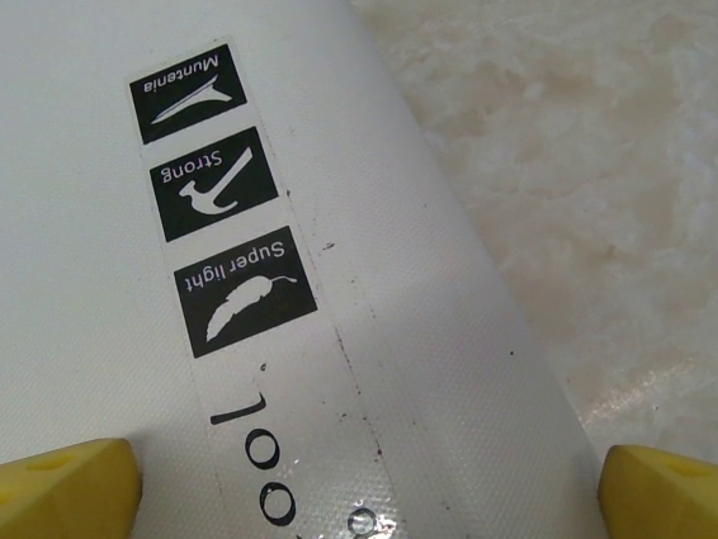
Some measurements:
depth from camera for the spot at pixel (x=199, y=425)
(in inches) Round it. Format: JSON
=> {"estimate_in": 4}
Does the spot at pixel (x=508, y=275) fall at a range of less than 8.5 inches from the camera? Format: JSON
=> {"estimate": false}
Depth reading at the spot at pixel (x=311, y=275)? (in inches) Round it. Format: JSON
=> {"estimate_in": 4}
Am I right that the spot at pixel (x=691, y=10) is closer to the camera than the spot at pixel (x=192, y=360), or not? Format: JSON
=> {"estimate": false}
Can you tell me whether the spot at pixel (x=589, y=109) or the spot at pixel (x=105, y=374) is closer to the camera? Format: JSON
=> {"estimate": "spot at pixel (x=105, y=374)"}
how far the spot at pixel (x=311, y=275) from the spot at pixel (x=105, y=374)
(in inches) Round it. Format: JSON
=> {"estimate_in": 2}
